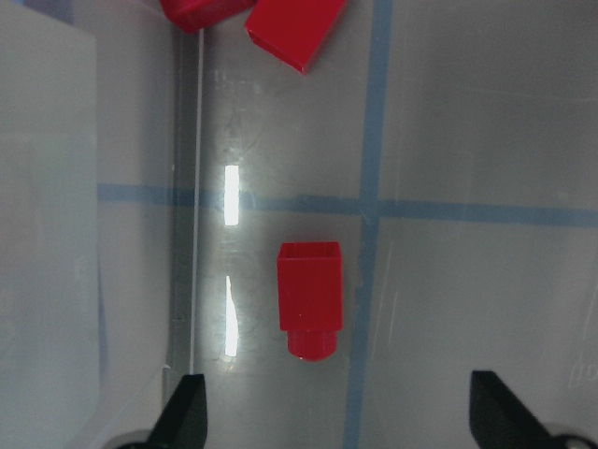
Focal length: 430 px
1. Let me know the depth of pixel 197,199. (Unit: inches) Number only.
9.2
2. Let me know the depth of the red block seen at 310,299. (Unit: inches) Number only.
8.1
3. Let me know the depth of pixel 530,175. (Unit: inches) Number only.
9.0
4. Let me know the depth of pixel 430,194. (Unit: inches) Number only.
9.1
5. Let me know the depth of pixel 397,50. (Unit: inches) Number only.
8.5
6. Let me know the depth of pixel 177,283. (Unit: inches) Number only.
9.6
